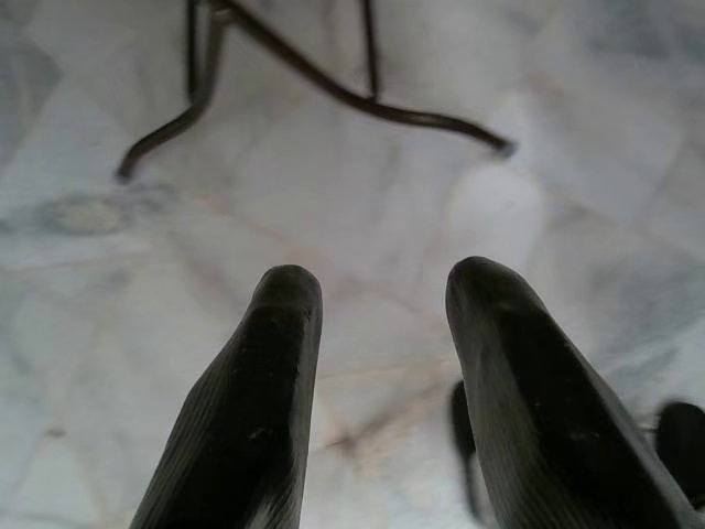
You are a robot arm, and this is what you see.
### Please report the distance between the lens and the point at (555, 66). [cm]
Estimated at 80.8 centimetres.

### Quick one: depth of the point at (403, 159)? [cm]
It's about 74.1 centimetres away.

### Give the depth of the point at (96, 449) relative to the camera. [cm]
It's 70.8 centimetres away.

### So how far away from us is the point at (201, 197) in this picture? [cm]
Around 76.8 centimetres.

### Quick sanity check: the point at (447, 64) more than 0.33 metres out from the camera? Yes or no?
Yes.

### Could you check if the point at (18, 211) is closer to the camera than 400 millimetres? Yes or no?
No.

